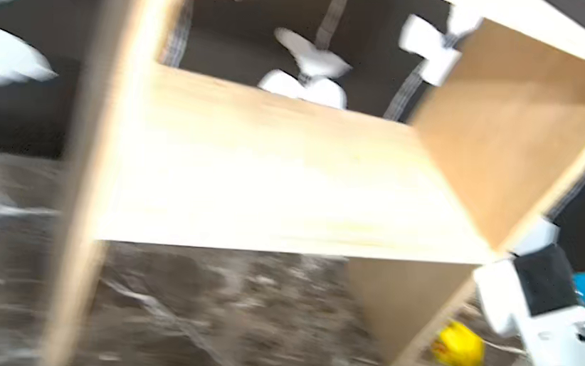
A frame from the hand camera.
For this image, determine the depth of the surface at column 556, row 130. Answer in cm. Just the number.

43.3

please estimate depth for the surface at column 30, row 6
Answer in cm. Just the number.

52.3

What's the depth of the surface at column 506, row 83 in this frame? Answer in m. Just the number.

0.487

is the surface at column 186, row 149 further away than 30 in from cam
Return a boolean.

False

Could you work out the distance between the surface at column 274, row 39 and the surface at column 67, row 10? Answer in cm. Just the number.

25.0

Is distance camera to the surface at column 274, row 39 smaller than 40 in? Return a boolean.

True

